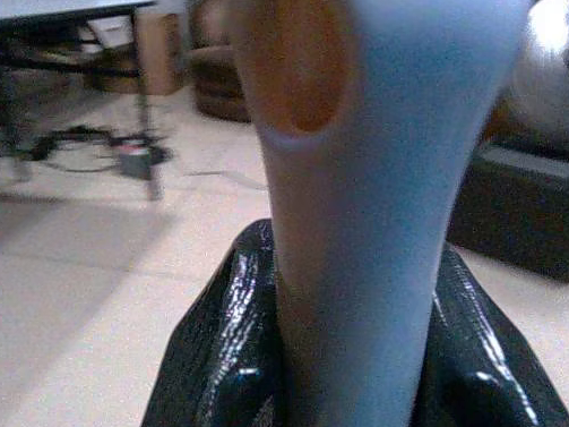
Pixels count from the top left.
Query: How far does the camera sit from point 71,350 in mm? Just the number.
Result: 944
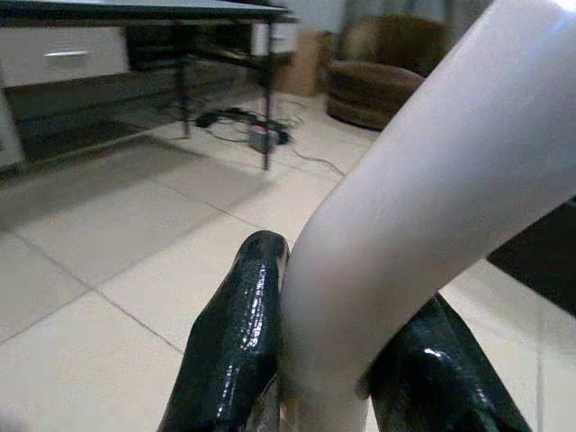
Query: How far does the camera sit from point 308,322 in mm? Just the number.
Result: 62
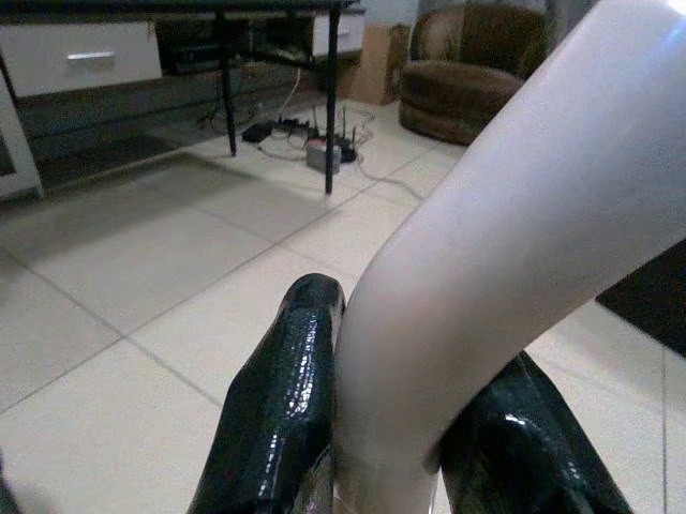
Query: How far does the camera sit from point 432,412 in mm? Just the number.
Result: 64
